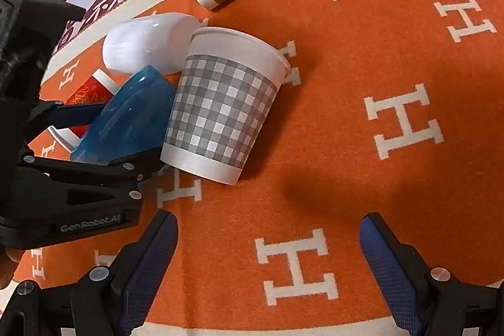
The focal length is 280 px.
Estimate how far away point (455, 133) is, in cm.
16.1
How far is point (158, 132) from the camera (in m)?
0.201
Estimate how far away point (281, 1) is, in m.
0.258
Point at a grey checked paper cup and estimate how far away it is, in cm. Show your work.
Pixel: (233, 76)
Endpoints: (202, 176), (247, 34)
Span in the image = √((247 − 202)² + (176 − 34)²) = 149 px
Actual span ≈ 9.0 cm
Distance from the camera = focal length × actual span ÷ span in the image = 280 × 9.0 ÷ 149 = 16.9 cm
